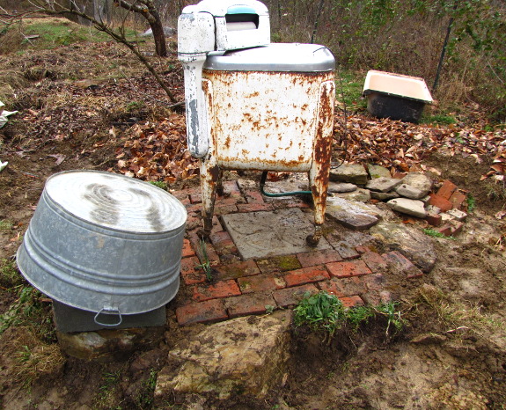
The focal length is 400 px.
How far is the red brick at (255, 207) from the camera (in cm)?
347.9
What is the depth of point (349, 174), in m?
4.04
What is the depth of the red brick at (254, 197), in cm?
364.3
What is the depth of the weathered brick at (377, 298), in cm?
256.8
